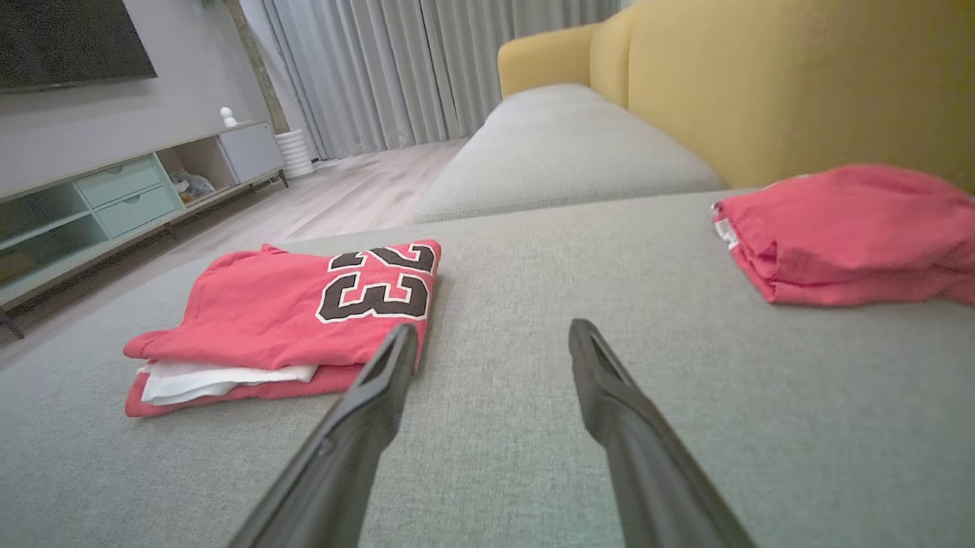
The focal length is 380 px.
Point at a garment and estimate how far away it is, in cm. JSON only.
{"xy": [286, 309], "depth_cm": 26.7}
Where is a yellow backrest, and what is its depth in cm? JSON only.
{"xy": [797, 86], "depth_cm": 47.1}
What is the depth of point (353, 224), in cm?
181.9
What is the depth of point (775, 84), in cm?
49.5
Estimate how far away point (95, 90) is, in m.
1.91
